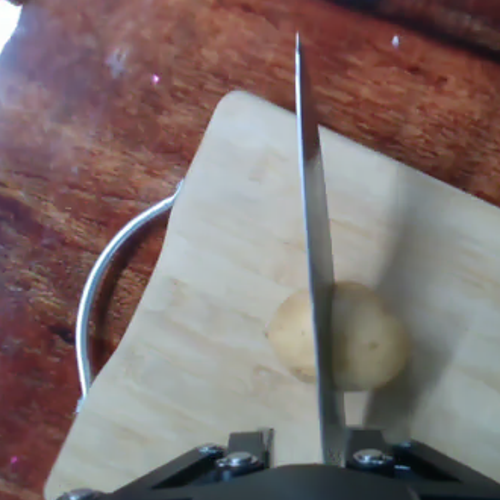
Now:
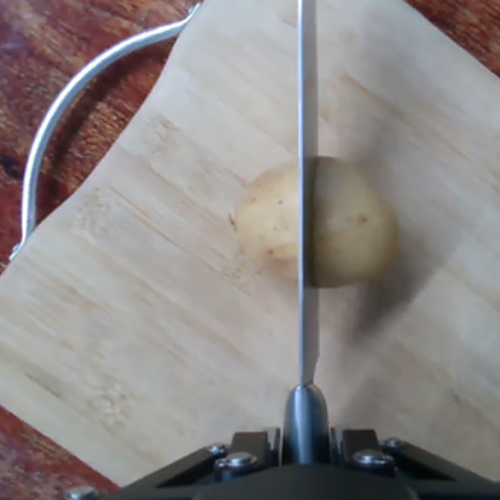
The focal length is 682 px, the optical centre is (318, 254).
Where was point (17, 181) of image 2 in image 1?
[72, 345]
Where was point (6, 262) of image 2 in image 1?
[76, 412]
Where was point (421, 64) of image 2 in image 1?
[374, 187]
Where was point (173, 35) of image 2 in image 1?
[169, 206]
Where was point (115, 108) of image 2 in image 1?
[137, 271]
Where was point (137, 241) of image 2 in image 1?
[170, 381]
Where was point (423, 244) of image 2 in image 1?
[409, 339]
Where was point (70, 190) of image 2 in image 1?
[115, 344]
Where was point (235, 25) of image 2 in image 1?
[213, 190]
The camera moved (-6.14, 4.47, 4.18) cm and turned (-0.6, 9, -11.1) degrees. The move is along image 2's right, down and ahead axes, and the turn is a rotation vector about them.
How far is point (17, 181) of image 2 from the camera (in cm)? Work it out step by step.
Same point in image 1: (72, 345)
Lens distortion: small
Corrected for the turn = (72, 345) rotated by (0.6, -9, 11.1) degrees = (-70, 281)
Disparity in y = 281 - 181 = 100 px
Pixels from centre = 281 - 254 = 27 px
Depth = (focal length * move down - pixels from centre * move ahead) / disparity = (682 * 4.47 - 27 * 4.18) / 100 = (3048.54 - 112.86) / 100 = 2935.68 / 100 = 29.4 cm
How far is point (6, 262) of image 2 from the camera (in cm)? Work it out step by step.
Same point in image 1: (76, 412)
Lens distortion: small
Corrected for the turn = (76, 412) rotated by (0.6, -9, 11.1) degrees = (-80, 352)
Disparity in y = 352 - 262 = 90 px
Pixels from centre = 352 - 254 = 98 px
Depth = (focal length * move down - pixels from centre * move ahead) / disparity = (682 * 4.47 - 98 * 4.18) / 90 = (3048.54 - 409.64) / 90 = 2638.9 / 90 = 29.3 cm
